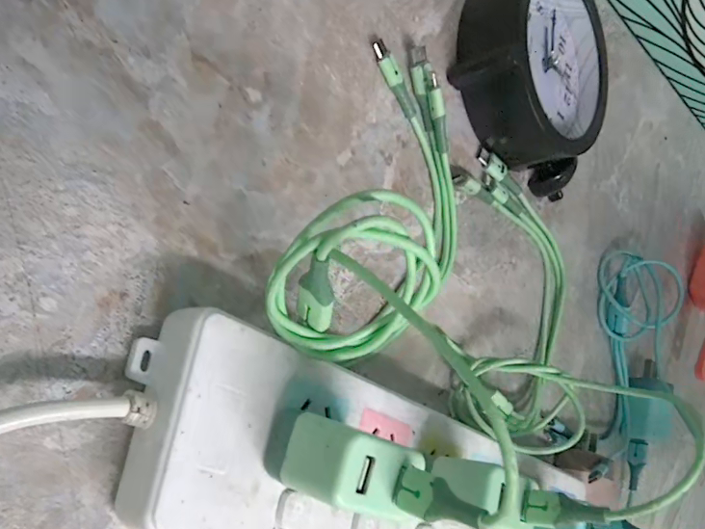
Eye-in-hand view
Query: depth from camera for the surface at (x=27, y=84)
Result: 0.229 m
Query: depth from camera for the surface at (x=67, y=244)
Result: 0.230 m
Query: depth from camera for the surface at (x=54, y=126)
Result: 0.233 m
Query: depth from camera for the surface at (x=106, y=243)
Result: 0.240 m
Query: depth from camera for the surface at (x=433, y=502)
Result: 0.204 m
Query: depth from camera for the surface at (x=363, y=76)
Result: 0.342 m
